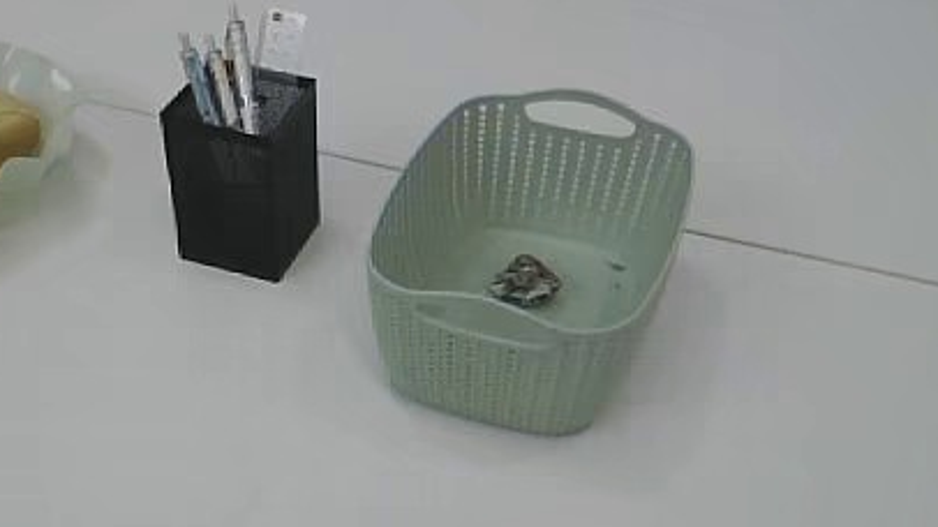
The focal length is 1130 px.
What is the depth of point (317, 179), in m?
0.74
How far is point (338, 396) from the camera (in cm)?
64.9
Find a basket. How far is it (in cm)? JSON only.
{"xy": [502, 186], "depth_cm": 73.7}
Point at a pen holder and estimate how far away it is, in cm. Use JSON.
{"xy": [246, 190], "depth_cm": 68.1}
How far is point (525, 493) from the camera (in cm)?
59.5
